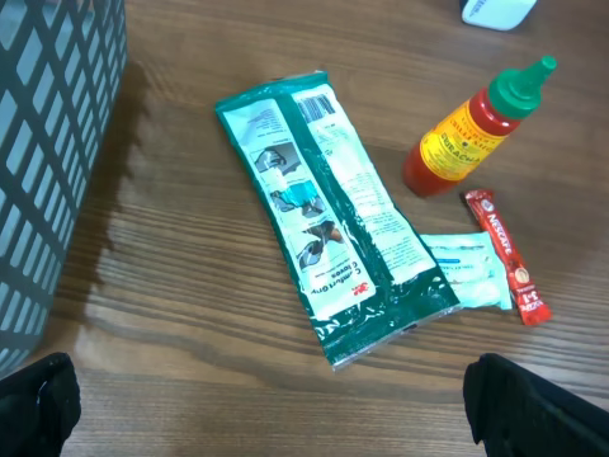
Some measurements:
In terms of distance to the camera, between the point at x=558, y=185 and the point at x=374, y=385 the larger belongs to the point at x=558, y=185.
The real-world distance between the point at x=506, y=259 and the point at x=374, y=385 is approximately 20 cm.
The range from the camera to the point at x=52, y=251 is 29 cm.
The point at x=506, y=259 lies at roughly 45 cm from the camera.
